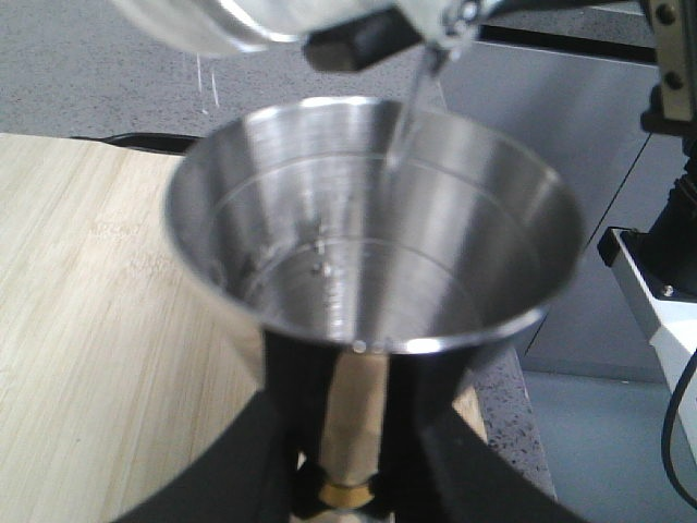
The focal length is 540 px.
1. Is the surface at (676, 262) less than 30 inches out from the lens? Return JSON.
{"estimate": true}
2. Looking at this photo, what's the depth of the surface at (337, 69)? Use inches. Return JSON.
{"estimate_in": 3.2}
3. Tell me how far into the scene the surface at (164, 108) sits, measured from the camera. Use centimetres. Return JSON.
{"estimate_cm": 36.2}
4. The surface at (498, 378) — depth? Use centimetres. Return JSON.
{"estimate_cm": 23.1}
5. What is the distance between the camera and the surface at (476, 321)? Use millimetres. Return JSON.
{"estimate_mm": 114}
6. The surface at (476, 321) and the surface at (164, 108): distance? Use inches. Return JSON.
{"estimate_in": 12.1}
